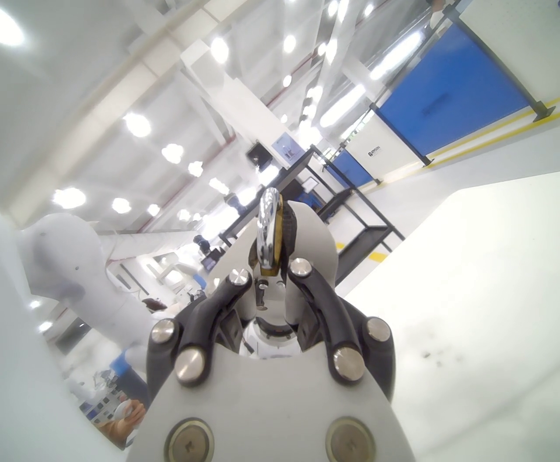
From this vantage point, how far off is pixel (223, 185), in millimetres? 5481
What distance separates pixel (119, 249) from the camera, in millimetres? 4598
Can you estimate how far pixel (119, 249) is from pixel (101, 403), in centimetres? 287.6
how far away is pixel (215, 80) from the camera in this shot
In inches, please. 123.4
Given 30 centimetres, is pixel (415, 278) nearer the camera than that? Nope
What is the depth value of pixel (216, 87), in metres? 3.205
